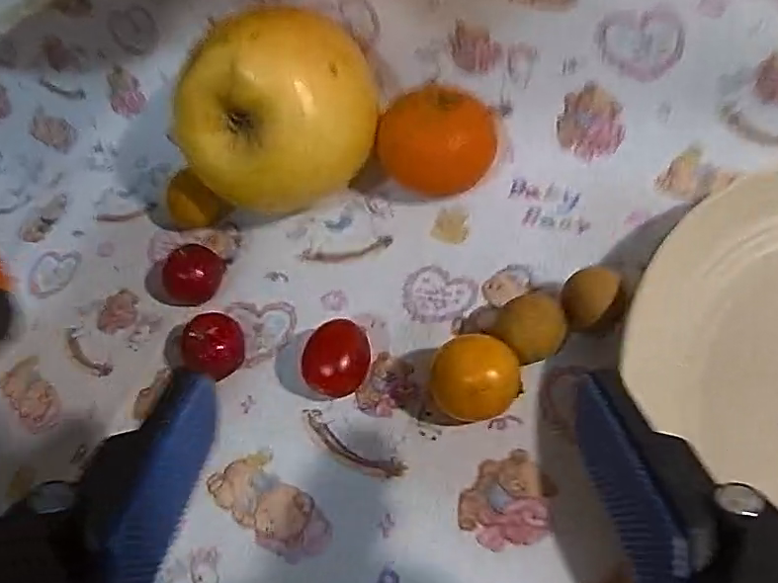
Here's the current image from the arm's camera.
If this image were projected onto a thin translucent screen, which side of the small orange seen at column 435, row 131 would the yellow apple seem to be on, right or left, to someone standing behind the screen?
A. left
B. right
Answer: B.
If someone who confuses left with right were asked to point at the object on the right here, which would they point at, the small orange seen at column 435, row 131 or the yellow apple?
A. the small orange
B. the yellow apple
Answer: B.
